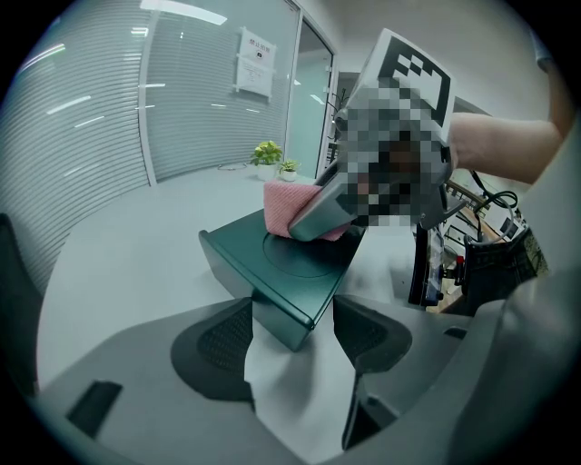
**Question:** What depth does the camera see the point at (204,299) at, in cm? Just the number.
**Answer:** 13.9

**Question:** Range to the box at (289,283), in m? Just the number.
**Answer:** 0.098

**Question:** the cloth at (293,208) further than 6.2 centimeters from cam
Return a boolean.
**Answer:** True

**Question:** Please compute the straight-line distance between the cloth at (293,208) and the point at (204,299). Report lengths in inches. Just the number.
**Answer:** 5.8

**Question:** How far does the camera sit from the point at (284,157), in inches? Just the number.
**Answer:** 47.3

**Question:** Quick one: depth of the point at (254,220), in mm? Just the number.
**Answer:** 166

